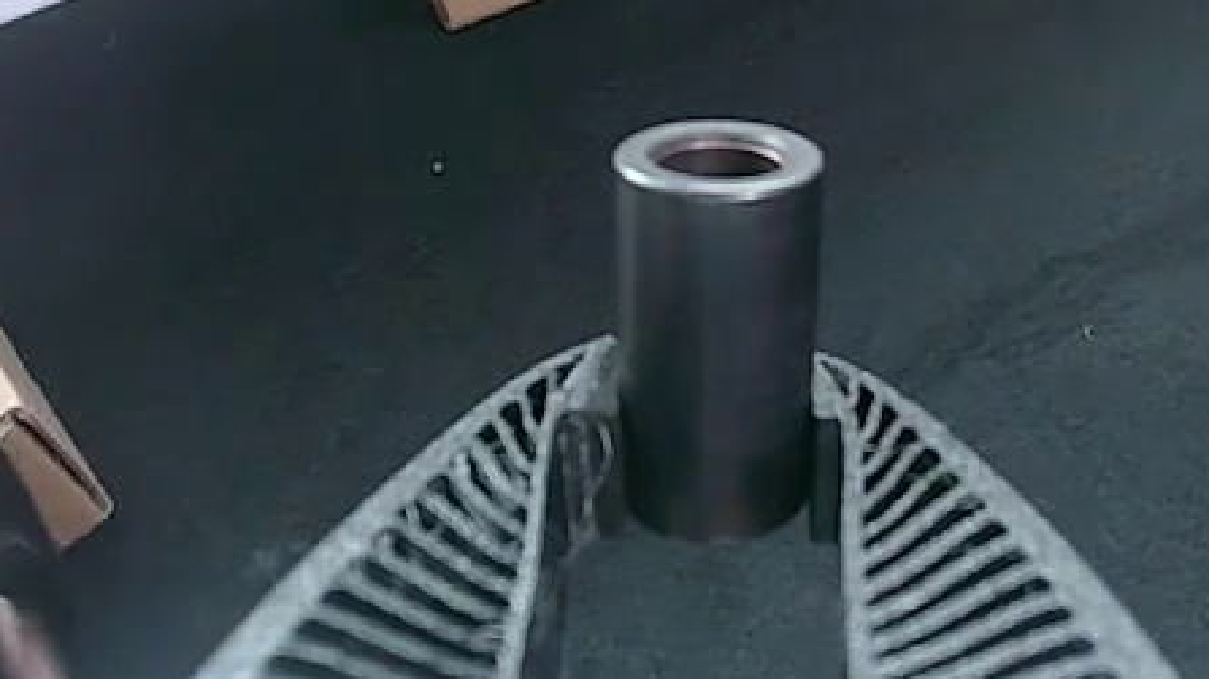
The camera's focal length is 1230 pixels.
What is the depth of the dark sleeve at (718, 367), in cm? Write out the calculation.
Actual span ≈ 4.3 cm
Edge pixels: (718, 120), (718, 539)
Span in pixels = 539 − 120 = 419 px
Distance = focal length × actual span / span in pixels = 1230 × 4.3 / 419 = 12.6 cm
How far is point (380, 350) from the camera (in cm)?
30.4
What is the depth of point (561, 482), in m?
0.113
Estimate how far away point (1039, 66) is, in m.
0.330
